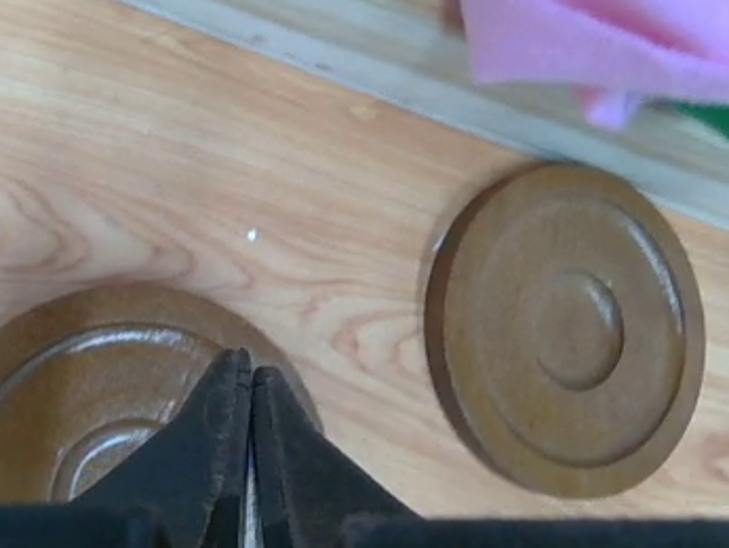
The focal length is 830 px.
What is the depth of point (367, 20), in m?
0.211
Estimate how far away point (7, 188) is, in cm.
21.4
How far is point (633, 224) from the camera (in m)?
0.281
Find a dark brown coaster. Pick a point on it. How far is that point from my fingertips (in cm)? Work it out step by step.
Where the fingertips would meet: pixel (248, 380), depth: about 14.9 cm
Dark brown coaster: pixel (565, 310), depth: about 27.0 cm
Ahead = object depth - fingertip depth = 27.0 - 14.9 = 12.1 cm
Right of the fingertips: about 10.4 cm
Down from the fingertips: about -0.7 cm
Total distance = sqrt(ahead^2 + right^2 + down^2) = sqrt(12.1^2 + 10.4^2 + (-0.7)^2) = 16.0 cm
